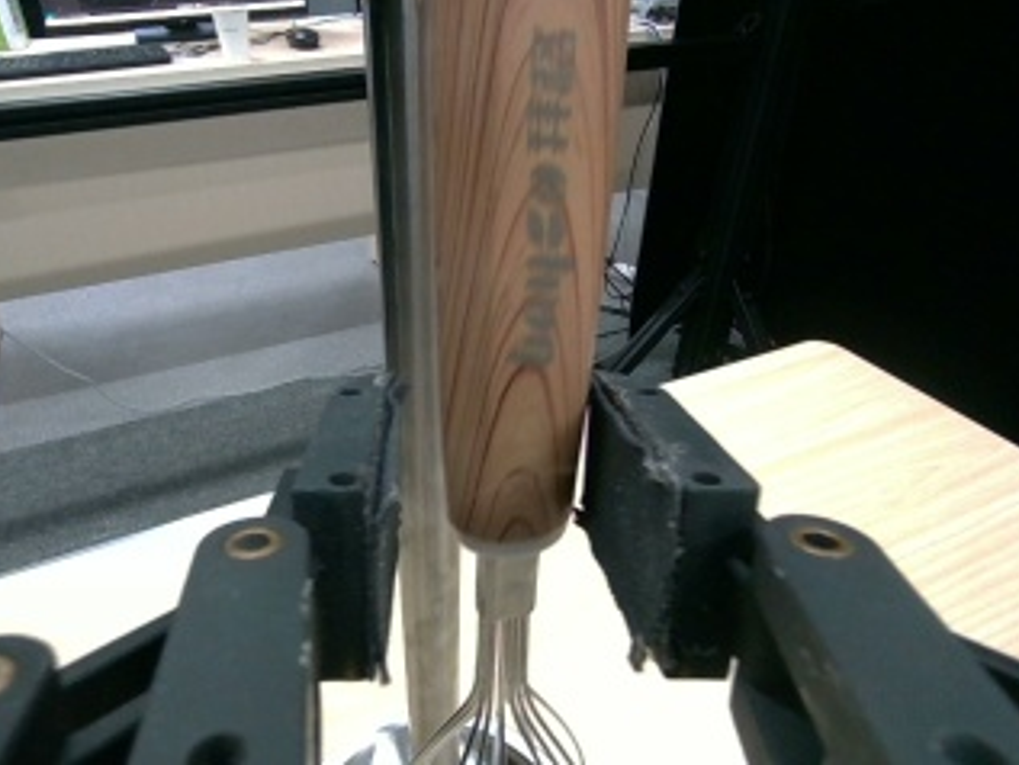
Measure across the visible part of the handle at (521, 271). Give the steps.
True size ~ 2.1 cm
Endpoints: (438, 271), (599, 271)
Apparent size = 599 - 438 = 161 px
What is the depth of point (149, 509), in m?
1.369
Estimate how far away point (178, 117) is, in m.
0.949
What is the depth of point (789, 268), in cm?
143.7
